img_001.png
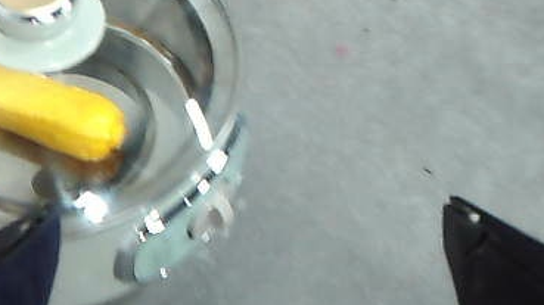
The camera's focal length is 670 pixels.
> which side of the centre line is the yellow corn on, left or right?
left
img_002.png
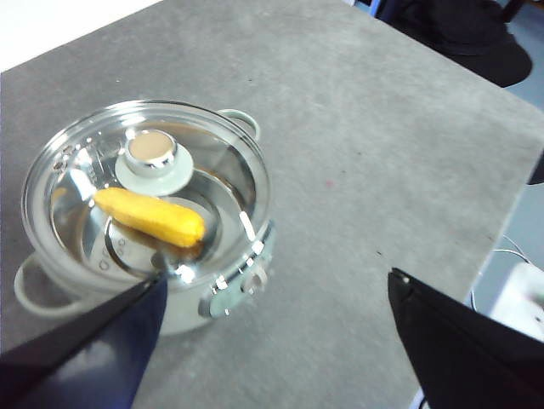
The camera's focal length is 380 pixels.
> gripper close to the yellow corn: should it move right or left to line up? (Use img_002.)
left
